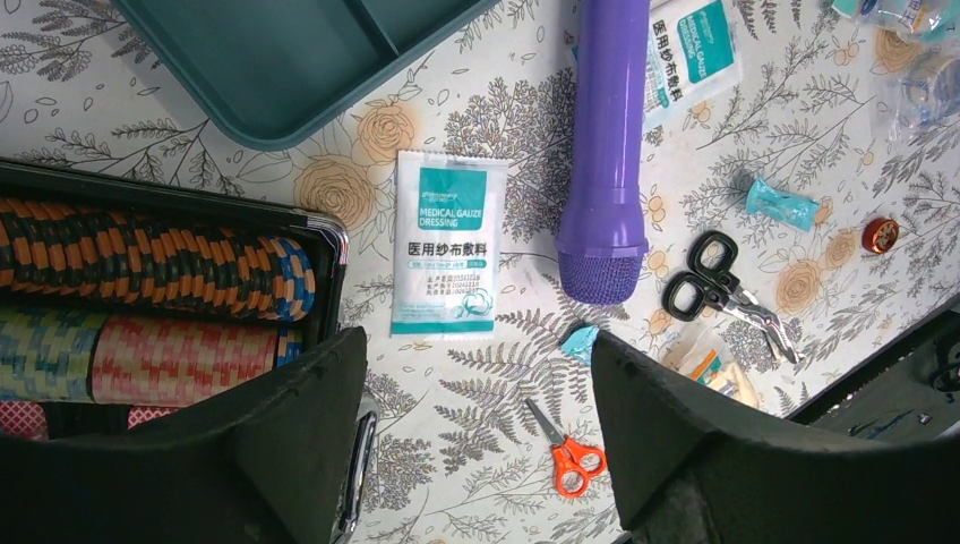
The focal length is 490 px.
> Measure the width of the gauze sachet at (451, 187) from the image. In inches, please. Answer in JSON.
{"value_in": 2}
> How long is the gauze sachet at (451, 187) please (inches)? Answer in JSON.
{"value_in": 4}
> Range to the gauze sachet at (451, 187) (inches)? Answer in JSON.
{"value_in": 10}
> Based on this photo, what's the distance between the gauze sachet at (451, 187) and the tray at (277, 62) (inches)? Answer in JSON.
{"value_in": 4}
